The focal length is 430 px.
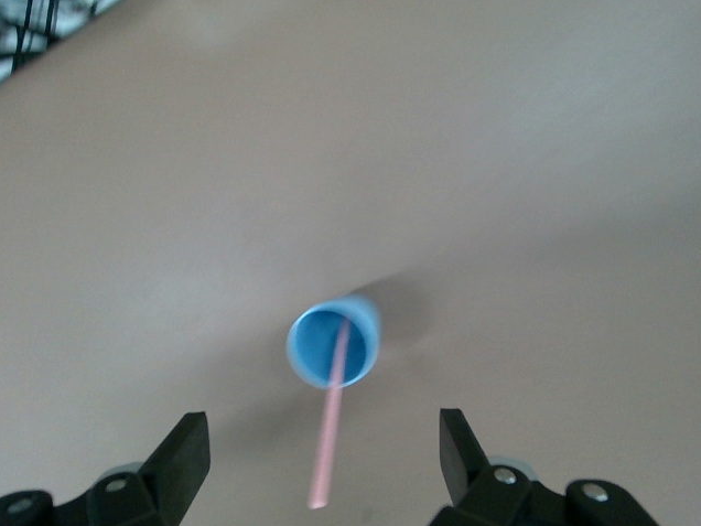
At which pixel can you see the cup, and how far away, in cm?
(306,343), 44.2 cm

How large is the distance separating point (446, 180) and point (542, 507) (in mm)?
387

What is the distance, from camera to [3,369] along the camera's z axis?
59.2cm

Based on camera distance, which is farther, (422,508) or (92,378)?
(92,378)

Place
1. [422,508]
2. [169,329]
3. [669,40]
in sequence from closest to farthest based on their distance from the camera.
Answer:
[669,40] → [422,508] → [169,329]

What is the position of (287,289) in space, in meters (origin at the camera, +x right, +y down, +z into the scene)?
(-0.074, 0.031, 0.501)

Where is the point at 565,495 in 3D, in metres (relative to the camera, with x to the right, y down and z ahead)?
(0.052, 0.056, 0.102)

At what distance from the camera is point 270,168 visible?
1.605 ft

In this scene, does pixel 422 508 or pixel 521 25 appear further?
pixel 422 508

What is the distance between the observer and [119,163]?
1.719 ft

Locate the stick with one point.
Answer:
(330, 440)

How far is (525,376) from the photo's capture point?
0.461 metres

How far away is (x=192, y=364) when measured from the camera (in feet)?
1.758

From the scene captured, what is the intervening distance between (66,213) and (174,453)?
540 millimetres

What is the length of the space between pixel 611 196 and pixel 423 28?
25.8 cm

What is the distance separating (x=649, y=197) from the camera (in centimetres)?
41.8

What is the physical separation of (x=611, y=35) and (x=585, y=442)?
1.371 ft

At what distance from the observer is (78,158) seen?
0.534m

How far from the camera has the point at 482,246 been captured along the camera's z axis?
455mm
